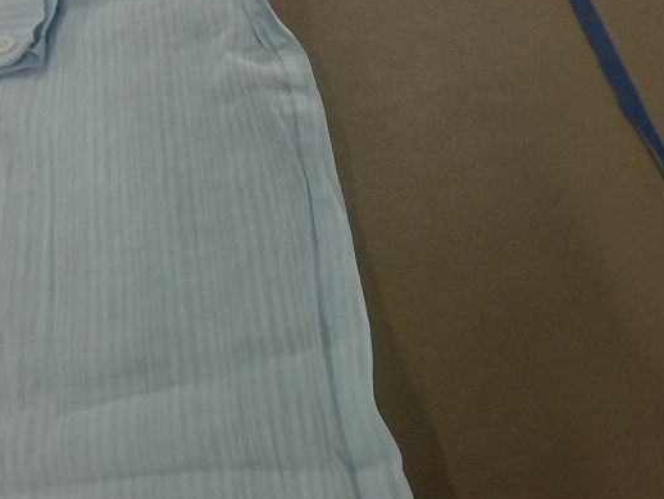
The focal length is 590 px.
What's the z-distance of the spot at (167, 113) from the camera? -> ~28.7 cm
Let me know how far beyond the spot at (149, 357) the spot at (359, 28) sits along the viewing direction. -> ~5.0 cm
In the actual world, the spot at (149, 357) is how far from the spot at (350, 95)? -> ~14.7 cm
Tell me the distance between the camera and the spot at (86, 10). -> ~32.0 cm
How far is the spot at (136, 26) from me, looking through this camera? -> ~31.1 cm
